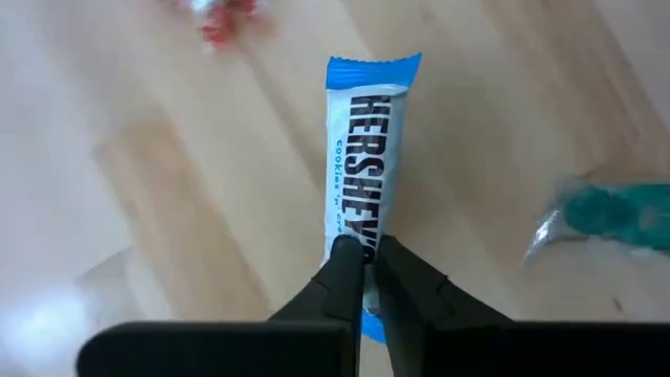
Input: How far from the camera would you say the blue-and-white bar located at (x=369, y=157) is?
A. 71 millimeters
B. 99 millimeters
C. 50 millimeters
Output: B
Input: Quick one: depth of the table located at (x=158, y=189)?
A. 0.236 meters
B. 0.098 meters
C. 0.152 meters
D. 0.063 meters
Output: C
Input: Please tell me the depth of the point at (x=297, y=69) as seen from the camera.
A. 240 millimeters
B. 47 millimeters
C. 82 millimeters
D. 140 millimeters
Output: D
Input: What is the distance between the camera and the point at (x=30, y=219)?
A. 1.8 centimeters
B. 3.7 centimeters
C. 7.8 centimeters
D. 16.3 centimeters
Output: D
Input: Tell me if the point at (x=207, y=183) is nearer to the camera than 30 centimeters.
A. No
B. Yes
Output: B
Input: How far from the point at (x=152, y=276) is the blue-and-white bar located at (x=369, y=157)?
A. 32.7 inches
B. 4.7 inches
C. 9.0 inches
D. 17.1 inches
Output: B
